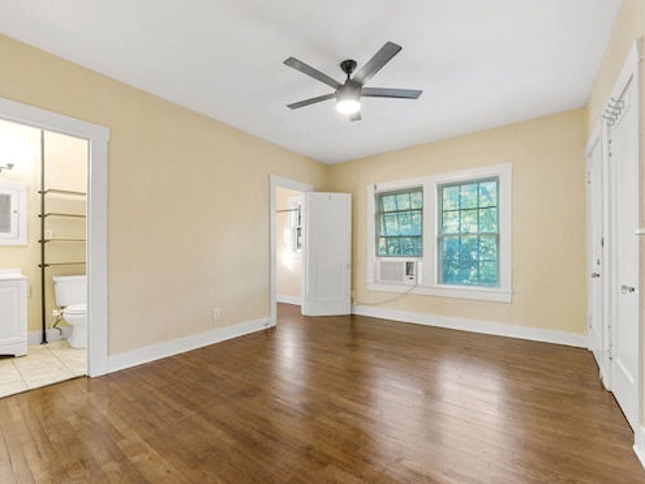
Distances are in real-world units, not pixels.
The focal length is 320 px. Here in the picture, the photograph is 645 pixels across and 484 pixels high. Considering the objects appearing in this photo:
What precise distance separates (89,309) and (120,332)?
13.8 inches

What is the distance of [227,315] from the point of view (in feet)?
13.0

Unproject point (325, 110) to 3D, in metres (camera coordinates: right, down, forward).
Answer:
(0.02, -1.47, 3.64)

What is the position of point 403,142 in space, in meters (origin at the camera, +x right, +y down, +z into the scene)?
(1.17, -1.44, 4.80)

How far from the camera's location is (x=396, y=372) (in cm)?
292

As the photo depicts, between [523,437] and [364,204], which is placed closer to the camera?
[523,437]

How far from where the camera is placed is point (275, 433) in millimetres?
1935

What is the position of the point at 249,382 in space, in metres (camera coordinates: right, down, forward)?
(-0.62, 1.19, 2.67)

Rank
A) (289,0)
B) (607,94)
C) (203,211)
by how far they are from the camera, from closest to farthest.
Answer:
1. (289,0)
2. (607,94)
3. (203,211)

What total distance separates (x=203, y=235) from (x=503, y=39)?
3.33 meters

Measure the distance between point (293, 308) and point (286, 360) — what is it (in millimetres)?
2931

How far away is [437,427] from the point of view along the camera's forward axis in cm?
204

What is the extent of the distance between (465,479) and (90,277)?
309cm

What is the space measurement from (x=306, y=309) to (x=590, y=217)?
3835 millimetres

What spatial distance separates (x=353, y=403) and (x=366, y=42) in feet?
8.80

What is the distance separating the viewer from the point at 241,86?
10.2ft

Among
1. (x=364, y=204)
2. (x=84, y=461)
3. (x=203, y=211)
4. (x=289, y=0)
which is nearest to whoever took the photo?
(x=84, y=461)

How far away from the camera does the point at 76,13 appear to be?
7.05 feet

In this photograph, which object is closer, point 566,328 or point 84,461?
point 84,461

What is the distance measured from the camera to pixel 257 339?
3928mm

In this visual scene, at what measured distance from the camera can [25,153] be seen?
373 centimetres

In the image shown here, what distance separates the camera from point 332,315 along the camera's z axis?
537 cm
